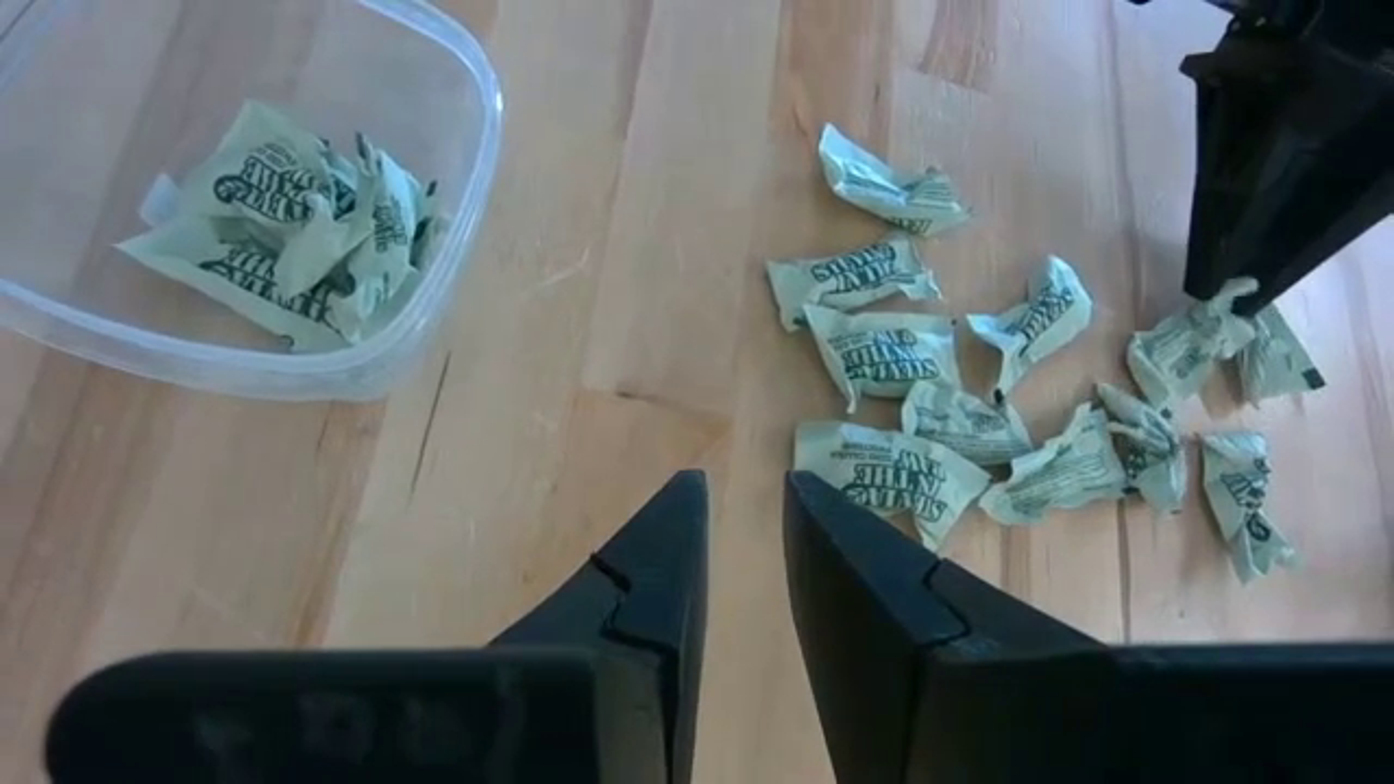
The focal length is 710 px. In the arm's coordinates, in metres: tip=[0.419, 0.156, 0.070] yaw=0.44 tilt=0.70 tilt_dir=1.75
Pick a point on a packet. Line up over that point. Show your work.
Packet: at (898, 471)
Where the gripper would land: (668, 555)
Offset right in the picture ≈ 0.060 m
Offset up in the picture ≈ 0.022 m
Picture right, in the arm's axes = (cos(yaw), sin(yaw)) = (cos(0.44), sin(0.44)) = (0.905, 0.426)
Picture up, in the arm's axes = (-sin(yaw), cos(yaw)) = (-0.426, 0.905)
Move = offset right * picture right + offset up * picture up = 0.060 * (0.905, 0.426) + 0.022 * (-0.426, 0.905) = (0.045, 0.045) m
Goal = tip + move = (0.419, 0.156) + (0.045, 0.045) = (0.464, 0.201) m
Distance to move = sqrt(0.045^2 + 0.045^2) = 0.064 m
Lined up before the move (within 0.02 m)? 0.064 >= 0.02, so no
